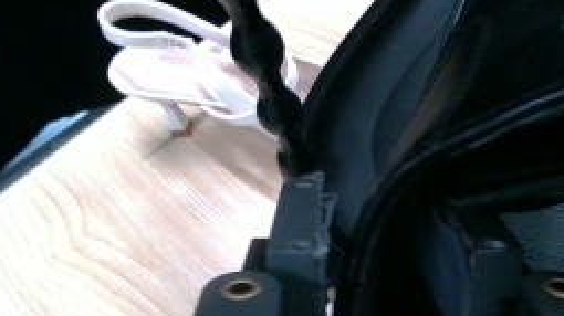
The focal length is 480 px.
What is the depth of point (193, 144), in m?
0.370
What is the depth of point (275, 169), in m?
0.344
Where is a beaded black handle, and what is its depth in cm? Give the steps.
Pixel: (255, 45)
Opposite edges: (231, 54), (282, 39)
Size in pixels = √((282 - 231)² + (54 - 39)²) = 53 px
True size ≈ 1.6 cm
Distance = focal length × true size / size in pixels = 480 × 1.6 / 53 = 14.5 cm
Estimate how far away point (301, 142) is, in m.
0.188
